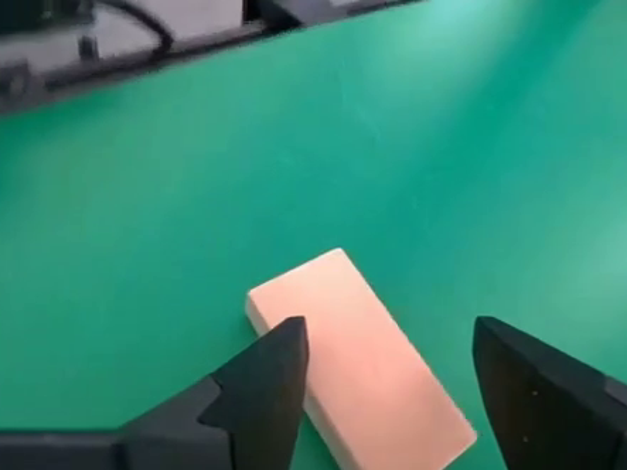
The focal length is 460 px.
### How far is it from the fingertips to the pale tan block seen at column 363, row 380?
1.3 cm.

